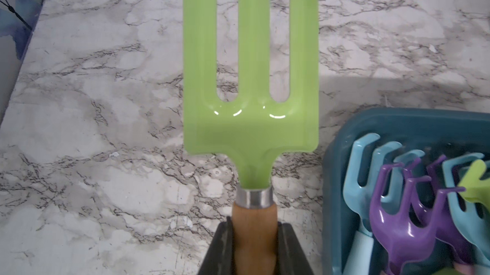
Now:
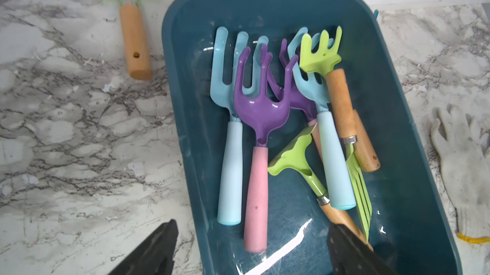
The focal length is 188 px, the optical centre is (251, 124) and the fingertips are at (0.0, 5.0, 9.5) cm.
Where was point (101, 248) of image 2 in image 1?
out of view
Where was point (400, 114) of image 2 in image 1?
out of view
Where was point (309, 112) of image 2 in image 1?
[459, 249]
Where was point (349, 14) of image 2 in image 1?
out of view
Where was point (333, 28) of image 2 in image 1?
out of view
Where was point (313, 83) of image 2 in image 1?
[472, 216]
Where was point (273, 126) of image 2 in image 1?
[411, 257]
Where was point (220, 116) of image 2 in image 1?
[349, 216]
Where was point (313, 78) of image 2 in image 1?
[473, 209]
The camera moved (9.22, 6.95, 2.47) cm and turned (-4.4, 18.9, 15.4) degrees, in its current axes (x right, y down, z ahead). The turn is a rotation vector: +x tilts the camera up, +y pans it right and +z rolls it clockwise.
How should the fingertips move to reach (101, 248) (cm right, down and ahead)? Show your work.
In image 1: out of view, so can't triangulate
Depth by eye ≈ 17.9 cm
Right of the camera ≈ -14.4 cm
Down from the camera ≈ 11.1 cm
From the fingertips = (right, down, depth) - fingertips = (-14.4, 11.1, 17.9) - (0.0, 5.0, 9.5) = (-14.4, 6.1, 8.4) cm
Would the fingertips close on that exact spot? no
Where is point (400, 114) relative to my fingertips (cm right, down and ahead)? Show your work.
In image 1: out of view, so can't triangulate
Depth by eye ≈ 21.8 cm
Right of the camera = (x - centre x) * depth / focal length = (400 - 251) * 21.8 / 188 = 17.3 cm
Down from the camera = (y - centre y) * depth / focal length = (114 - 124) * 21.8 / 188 = -1.2 cm
From the fingertips = (right, down, depth) - fingertips = (17.3, -1.2, 21.8) - (0.0, 5.0, 9.5) = (17.3, -6.2, 12.3) cm
Would the fingertips close on that exact spot? no
